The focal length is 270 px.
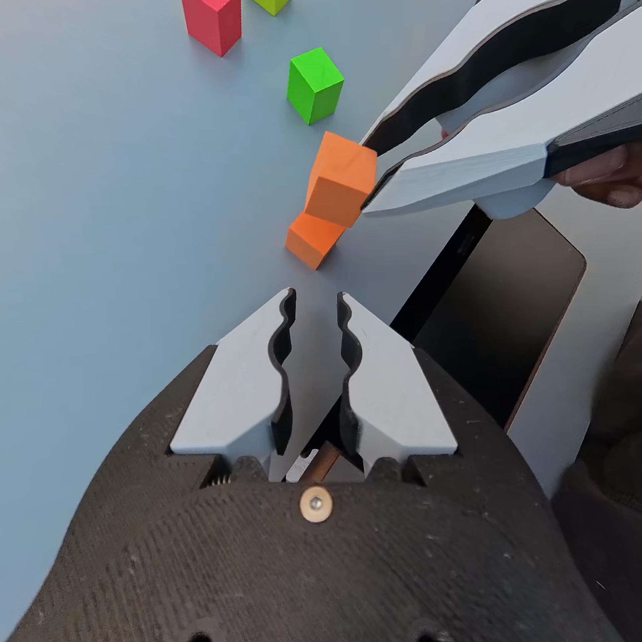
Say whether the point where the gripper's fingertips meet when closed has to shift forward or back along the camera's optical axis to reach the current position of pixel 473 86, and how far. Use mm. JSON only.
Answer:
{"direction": "back", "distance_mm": 47}

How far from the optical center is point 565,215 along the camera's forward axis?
0.789 ft

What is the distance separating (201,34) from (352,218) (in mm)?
170

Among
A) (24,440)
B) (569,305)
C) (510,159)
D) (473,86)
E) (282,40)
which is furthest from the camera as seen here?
(569,305)

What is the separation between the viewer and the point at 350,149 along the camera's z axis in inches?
4.69

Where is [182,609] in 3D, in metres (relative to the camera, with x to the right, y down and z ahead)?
(-0.020, 0.041, 0.039)

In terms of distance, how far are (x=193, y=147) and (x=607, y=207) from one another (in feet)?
1.186

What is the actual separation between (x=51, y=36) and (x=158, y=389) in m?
0.216

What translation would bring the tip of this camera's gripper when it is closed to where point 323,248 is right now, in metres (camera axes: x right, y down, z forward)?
(0.002, -0.026, 0.000)

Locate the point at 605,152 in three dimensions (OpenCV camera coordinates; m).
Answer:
(0.091, -0.054, 0.086)

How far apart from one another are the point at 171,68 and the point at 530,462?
364 mm

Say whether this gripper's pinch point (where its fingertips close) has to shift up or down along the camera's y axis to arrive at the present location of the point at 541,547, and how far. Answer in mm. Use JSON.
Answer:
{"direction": "down", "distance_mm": 55}

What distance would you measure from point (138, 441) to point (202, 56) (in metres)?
0.238

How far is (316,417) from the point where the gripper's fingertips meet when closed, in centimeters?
7.4

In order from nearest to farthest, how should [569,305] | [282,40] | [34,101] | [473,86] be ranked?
[473,86]
[34,101]
[282,40]
[569,305]

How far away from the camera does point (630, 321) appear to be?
0.791ft

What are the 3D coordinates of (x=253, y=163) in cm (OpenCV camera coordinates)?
(-4.4, -10.4, 17.8)

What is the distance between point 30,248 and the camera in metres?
0.141

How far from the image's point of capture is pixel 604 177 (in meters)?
0.094

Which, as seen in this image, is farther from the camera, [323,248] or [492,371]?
[492,371]

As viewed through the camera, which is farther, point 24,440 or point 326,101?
point 326,101

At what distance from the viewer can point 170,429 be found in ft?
0.221

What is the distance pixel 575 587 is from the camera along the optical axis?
44 mm

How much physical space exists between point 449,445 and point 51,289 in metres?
0.193

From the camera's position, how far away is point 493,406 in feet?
0.639

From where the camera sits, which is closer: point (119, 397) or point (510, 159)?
point (510, 159)

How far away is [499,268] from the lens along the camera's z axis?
0.214 m
